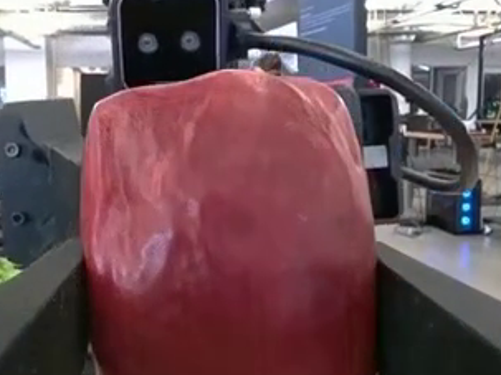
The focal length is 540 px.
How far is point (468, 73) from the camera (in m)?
4.939
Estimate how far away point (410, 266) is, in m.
0.091
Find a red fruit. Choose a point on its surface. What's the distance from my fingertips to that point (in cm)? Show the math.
Where the fingertips would meet: at (228, 263), depth ≈ 10.9 cm
Red fruit: at (229, 218), depth ≈ 8.5 cm
Forward = object depth − fingertip depth = 8.5 − 10.9 = -2.4 cm
Right of the fingertips ≈ -0.2 cm
Down from the fingertips ≈ -1.1 cm
Distance = √(forward² + right² + down²) = √((-2.4)² + (-0.2)² + (-1.1)²) = 2.6 cm
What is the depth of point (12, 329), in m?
0.068
